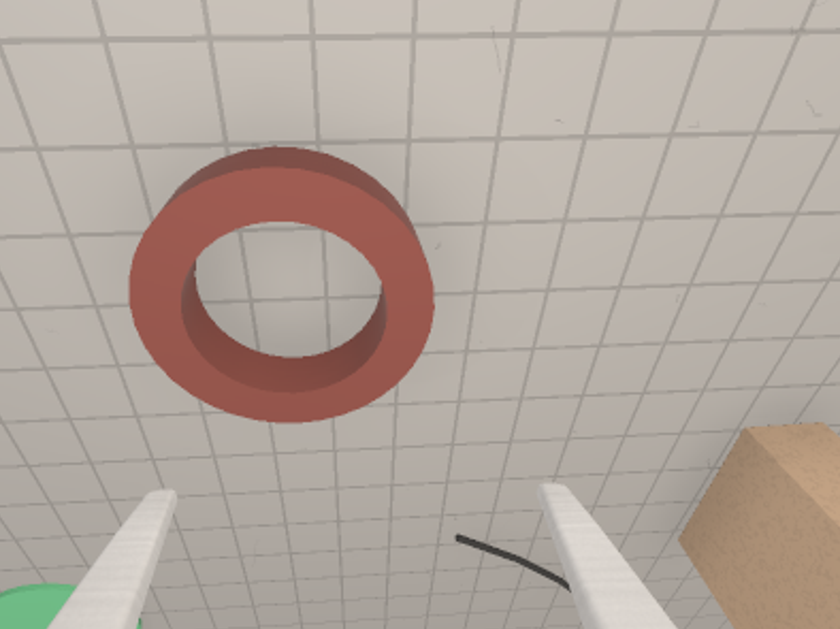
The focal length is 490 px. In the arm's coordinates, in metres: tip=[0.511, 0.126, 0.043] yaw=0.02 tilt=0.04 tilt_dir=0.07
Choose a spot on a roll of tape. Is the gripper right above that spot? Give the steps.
Roll of tape: at (244, 367)
Spot straight below the gripper: (345, 294)
Gap right in the image ≈ -0.044 m
Gap up in the image ≈ -0.026 m
Image right, in the arm's axes = (cos(yaw), sin(yaw)) = (cos(0.02), sin(0.02)) = (1.000, 0.020)
Image up, in the arm's axes = (-sin(yaw), cos(yaw)) = (-0.020, 1.000)
Move = gap right × image right + gap up × image up = -0.044 × (1.000, 0.020) + (-0.026) × (-0.020, 1.000) = (-0.043, -0.027) m
Goal = tip + move = (0.511, 0.126) + (-0.043, -0.027) = (0.468, 0.099) m
Length of the move = √((-0.043)² + (-0.027)²) = 0.051 m
Lined up (within 0.02 m)? 0.051 ≥ 0.02, so no
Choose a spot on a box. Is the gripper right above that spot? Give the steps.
Box: at (819, 559)
Spot straight below the gripper: (345, 294)
Gap right in the image ≈ 0.219 m
Gap up in the image ≈ -0.115 m
Image right, in the arm's axes = (cos(yaw), sin(yaw)) = (cos(0.02), sin(0.02)) = (1.000, 0.020)
Image up, in the arm's axes = (-sin(yaw), cos(yaw)) = (-0.020, 1.000)
Move = gap right × image right + gap up × image up = 0.219 × (1.000, 0.020) + (-0.115) × (-0.020, 1.000) = (0.221, -0.111) m
Goal = tip + move = (0.511, 0.126) + (0.221, -0.111) = (0.732, 0.015) m
Length of the move = √(0.221² + (-0.111)²) = 0.247 m
Lined up (within 0.02 m)? 0.247 ≥ 0.02, so no
